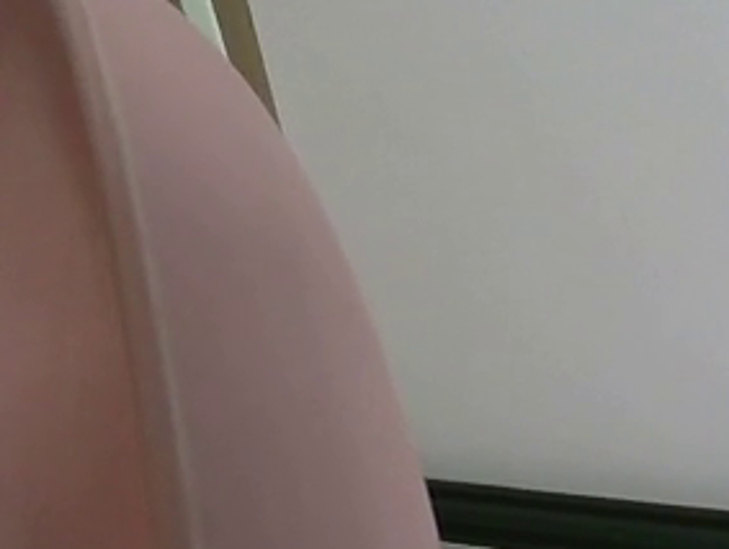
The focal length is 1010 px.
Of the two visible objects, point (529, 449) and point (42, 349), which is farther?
point (529, 449)

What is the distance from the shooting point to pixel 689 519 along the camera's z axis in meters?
0.569

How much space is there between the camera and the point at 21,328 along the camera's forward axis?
18.7 centimetres

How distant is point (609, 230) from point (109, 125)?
0.475 meters

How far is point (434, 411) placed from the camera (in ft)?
2.084

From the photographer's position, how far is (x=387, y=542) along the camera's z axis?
0.226ft

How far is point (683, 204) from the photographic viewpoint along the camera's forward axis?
1.656 ft

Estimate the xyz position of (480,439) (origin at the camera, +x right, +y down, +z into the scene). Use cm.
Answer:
(7.4, 10.5, 63.1)

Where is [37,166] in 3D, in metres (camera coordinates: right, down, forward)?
(-0.055, -0.018, 0.172)

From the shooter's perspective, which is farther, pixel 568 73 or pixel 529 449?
pixel 529 449

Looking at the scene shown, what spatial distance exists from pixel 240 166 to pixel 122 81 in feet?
0.037

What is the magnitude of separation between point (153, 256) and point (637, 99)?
0.455 meters

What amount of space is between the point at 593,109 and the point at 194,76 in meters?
0.435

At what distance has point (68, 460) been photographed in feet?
0.605

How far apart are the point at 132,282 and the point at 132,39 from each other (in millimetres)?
31

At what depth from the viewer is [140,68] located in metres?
0.086

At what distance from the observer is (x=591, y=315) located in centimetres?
55.7

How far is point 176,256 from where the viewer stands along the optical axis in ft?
0.229

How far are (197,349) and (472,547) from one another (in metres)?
0.586

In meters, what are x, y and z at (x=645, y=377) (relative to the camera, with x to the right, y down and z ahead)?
(0.158, 0.058, 0.560)

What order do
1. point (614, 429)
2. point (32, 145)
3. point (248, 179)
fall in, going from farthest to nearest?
point (614, 429) > point (32, 145) > point (248, 179)

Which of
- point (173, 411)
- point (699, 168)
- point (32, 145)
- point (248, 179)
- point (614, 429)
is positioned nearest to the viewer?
point (173, 411)

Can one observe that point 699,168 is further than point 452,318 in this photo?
No
